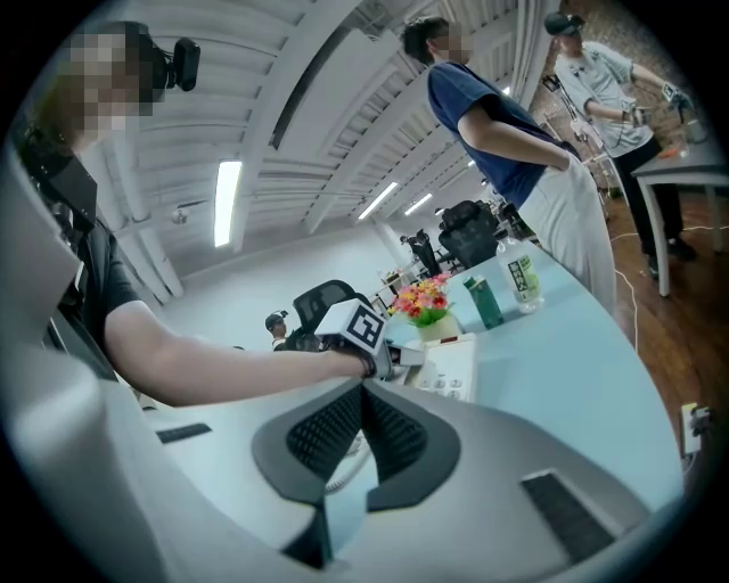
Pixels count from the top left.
1. So how far away from us is pixel <402, 360> in this picture (metres)?
0.27 m
2. How far is the phone at <449, 370> from where the picture was taken (metres)?
0.26 m
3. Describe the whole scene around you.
You are over a pale blue table in a bright indoor workspace with a white ceiling and a wooden floor. A person on the left reaches across the table with a marker-tagged device on their hand, near a white push-button telephone and a pot of colourful flowers. Other people stand on the right and in the background, among black office chairs.
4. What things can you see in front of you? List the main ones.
Table, flowers, bottle, telephone, office chairs, people, ceiling lights
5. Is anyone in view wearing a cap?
Yes, the person standing at the far right is wearing a dark cap.
